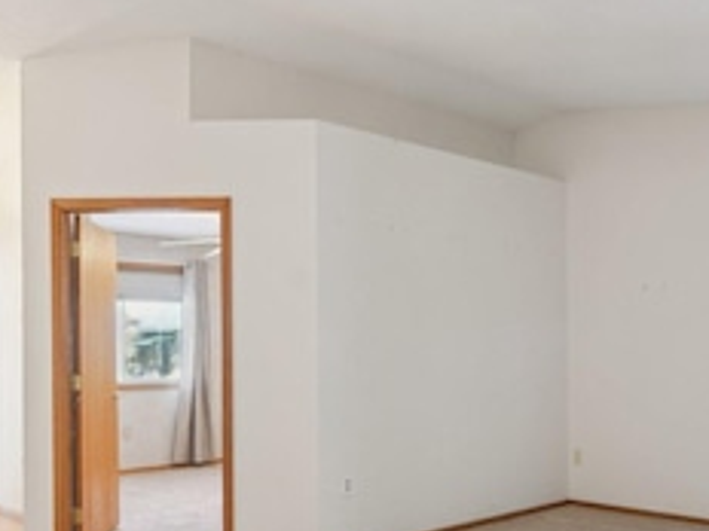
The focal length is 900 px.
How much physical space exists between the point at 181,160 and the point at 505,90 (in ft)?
6.86

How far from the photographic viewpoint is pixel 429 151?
5516mm

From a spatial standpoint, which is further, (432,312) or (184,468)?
(184,468)

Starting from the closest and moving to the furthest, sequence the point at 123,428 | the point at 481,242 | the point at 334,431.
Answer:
the point at 334,431 → the point at 481,242 → the point at 123,428

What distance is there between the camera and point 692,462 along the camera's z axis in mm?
5715

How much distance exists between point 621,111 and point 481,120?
3.25 feet

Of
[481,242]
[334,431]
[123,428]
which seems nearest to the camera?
[334,431]

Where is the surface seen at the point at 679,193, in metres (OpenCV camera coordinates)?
(2.16, -0.46, 5.89)

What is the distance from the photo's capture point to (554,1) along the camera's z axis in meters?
3.94

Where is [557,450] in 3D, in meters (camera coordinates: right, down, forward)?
(1.48, 1.34, 6.30)

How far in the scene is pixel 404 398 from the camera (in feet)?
17.3

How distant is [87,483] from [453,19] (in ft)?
10.3

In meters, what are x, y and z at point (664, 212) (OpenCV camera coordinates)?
(2.08, -0.34, 5.96)

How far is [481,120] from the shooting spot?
6.57 metres

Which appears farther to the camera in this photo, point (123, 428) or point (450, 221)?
point (123, 428)

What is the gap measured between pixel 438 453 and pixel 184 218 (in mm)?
3218

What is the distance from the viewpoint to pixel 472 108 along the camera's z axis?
6.22 meters

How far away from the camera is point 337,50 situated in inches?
198

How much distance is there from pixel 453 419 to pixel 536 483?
3.31ft

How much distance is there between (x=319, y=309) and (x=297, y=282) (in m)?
0.19

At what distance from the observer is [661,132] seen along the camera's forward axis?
6.00 metres

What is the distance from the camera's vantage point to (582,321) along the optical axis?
6.36 meters
